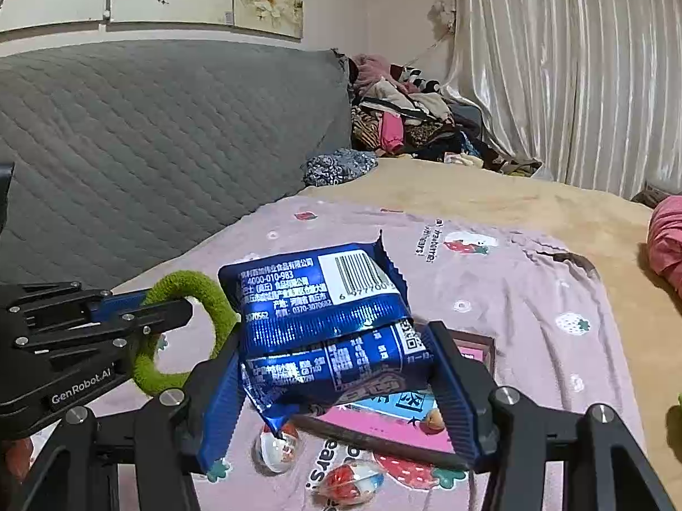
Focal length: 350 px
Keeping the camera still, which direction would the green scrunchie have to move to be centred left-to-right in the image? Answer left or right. right
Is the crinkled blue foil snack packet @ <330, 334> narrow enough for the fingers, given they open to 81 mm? yes
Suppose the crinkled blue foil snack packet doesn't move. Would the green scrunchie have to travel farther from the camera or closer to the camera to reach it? closer
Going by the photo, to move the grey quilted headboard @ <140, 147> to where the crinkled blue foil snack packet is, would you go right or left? right
